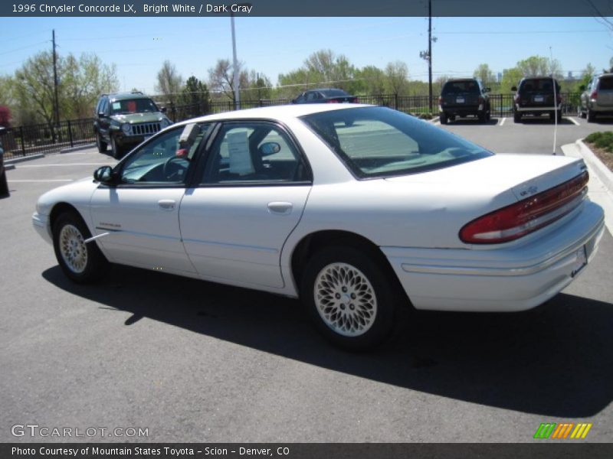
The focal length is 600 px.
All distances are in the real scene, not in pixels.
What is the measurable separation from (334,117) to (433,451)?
257cm

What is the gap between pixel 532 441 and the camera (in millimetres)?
2973

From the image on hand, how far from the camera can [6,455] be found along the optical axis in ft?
10.3

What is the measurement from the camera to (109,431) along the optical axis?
131 inches

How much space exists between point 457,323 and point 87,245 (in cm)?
347

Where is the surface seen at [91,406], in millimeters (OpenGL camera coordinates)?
(-1282, -1058, -3598)

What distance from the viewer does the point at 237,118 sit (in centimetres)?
475

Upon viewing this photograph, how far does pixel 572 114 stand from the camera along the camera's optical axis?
30094 millimetres

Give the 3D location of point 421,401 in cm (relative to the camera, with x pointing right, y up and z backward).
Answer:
(65, -98, -343)

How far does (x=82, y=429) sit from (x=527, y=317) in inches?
124

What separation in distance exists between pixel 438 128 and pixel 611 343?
2.12 meters

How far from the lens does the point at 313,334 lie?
4.50 m

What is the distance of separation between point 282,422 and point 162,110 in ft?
57.5

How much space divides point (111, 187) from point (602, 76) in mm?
20620

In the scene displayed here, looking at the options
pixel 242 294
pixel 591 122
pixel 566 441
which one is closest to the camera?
pixel 566 441

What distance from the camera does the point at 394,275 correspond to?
3.83 metres

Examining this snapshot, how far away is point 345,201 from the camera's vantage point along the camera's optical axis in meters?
3.88

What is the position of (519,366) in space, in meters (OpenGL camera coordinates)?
(1.32, -0.85, -3.73)

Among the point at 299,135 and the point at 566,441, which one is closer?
the point at 566,441

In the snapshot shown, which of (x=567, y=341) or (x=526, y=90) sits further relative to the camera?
(x=526, y=90)

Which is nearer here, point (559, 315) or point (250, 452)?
point (250, 452)

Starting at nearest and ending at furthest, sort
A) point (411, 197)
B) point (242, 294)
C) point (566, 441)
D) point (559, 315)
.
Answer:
point (566, 441) → point (411, 197) → point (559, 315) → point (242, 294)

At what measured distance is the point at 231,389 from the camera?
3.72 metres
